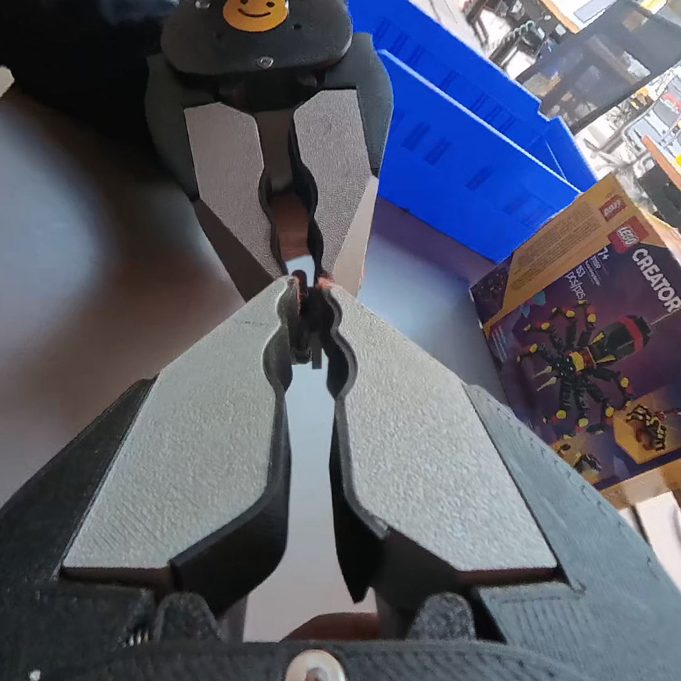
Pick the nearer of the spot at [117, 544] and the spot at [475, 200].
the spot at [117, 544]
Taking depth into account, what's the distance between the spot at [342, 51] and the spot at [117, 544]? No need to be exact. Don't use digits.
nineteen centimetres
Need depth of the spot at [271, 221] from the camera. No need to be exact. Don't use digits.
sixteen centimetres
please estimate depth for the spot at [268, 401]
No need to be exact. Don't use digits.
nine centimetres
In three-dimensional space, how far apart are the spot at [268, 401] and the spot at [475, 200]? No need to be exact. Don't use digits.
forty-one centimetres
What's the z-distance of the spot at [561, 13] from the camera? No need to be exact. Don't use digits.
three hundred nineteen centimetres
Seen from the camera, which is farther off, the spot at [628, 22] or the spot at [342, 51]?
the spot at [628, 22]
What is the Euclidean distance between the spot at [628, 22] and the spot at [561, 13]? No need to be exact. Don't use digits.
two hundred eleven centimetres
